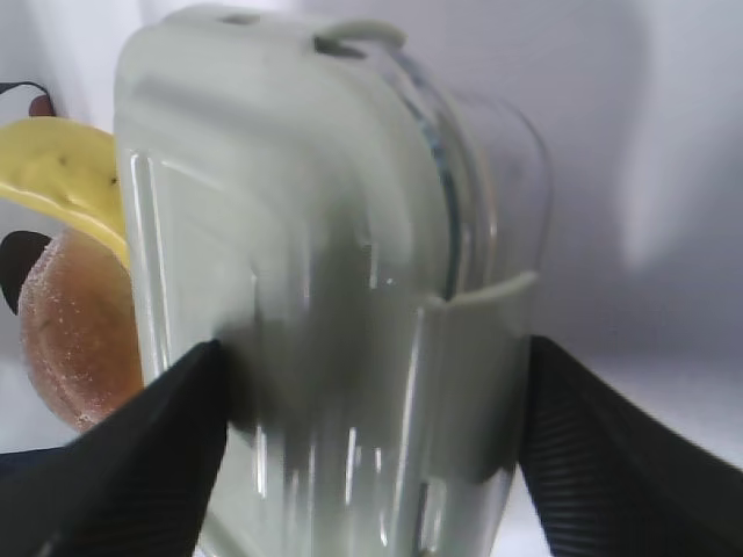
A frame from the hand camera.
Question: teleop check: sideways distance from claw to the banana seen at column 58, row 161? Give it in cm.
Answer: Left: 10.9 centimeters.

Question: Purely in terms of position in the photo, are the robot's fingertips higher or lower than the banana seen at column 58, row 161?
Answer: Lower.

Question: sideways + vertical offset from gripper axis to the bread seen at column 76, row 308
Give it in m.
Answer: Left: 0.137 meters; down: 0.062 meters.

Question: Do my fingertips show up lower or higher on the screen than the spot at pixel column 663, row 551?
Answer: Higher.

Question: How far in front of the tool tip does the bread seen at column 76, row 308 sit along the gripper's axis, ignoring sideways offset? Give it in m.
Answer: About 0.143 meters.

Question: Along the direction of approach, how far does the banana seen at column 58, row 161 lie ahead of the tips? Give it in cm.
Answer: About 10.5 centimeters.

